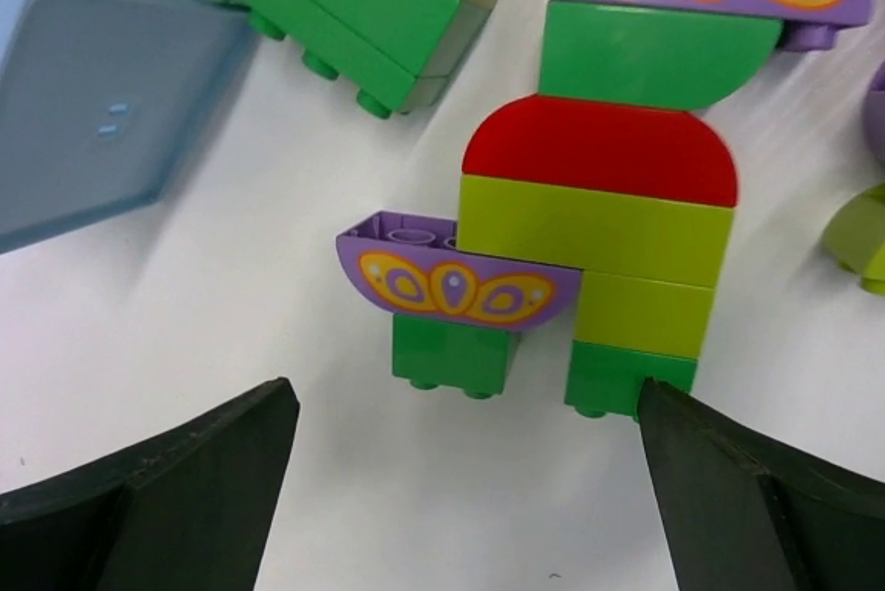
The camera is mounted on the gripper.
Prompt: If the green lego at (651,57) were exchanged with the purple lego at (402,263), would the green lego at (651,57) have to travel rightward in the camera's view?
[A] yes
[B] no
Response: B

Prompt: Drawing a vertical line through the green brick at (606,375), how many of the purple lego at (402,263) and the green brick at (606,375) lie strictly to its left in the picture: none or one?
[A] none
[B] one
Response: B

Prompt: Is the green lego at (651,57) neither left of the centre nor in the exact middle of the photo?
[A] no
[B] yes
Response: B

